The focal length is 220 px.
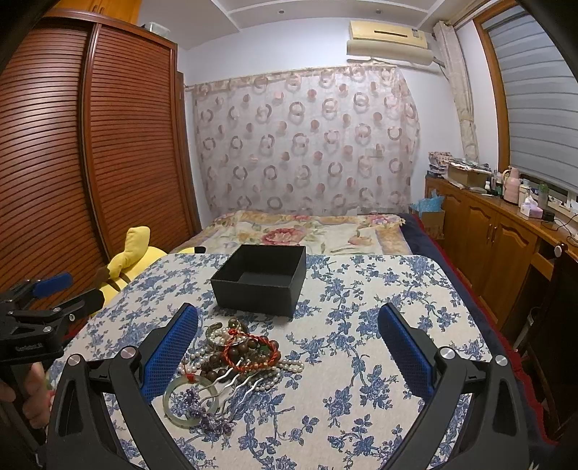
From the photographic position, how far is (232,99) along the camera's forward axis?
1899mm

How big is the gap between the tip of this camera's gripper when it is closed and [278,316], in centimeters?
20.9

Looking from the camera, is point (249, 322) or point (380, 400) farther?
point (249, 322)

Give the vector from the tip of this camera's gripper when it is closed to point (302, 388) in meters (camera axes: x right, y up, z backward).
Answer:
(0.016, -0.125, -0.081)

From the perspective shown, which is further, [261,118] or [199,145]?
[199,145]

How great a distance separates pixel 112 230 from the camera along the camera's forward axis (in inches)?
30.69

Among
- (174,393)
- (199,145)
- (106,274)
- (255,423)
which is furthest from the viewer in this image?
(199,145)

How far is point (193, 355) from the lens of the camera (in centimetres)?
25.2

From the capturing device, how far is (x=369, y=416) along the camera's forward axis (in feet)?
0.541

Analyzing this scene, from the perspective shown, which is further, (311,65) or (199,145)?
(199,145)

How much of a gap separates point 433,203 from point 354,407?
1.936 meters

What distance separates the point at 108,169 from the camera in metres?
0.728

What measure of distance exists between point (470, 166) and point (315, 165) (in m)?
1.445

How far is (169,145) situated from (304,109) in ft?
4.386

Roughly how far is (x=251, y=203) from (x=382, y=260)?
2043 mm

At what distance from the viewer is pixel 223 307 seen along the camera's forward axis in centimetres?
34.9

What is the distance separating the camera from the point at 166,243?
1.204 meters

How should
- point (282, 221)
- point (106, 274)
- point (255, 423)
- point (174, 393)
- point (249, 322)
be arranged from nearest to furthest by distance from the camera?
point (255, 423), point (174, 393), point (249, 322), point (106, 274), point (282, 221)

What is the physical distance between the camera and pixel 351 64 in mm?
1595

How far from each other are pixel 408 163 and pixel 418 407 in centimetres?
223.9

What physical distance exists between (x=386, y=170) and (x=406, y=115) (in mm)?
622

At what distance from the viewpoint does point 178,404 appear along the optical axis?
0.185m

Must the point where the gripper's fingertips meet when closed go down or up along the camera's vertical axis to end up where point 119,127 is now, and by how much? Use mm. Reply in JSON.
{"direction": "up", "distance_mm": 602}

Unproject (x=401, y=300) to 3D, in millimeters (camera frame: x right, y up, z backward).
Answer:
(186, -92, -321)

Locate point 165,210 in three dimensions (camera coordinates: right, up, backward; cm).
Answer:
(-73.7, 20.0, -118.9)

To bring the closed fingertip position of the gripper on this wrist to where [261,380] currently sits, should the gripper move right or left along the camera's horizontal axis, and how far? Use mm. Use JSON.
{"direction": "left", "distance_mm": 31}

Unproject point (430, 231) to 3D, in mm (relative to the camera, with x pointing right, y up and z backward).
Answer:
(1228, 108, -1629)
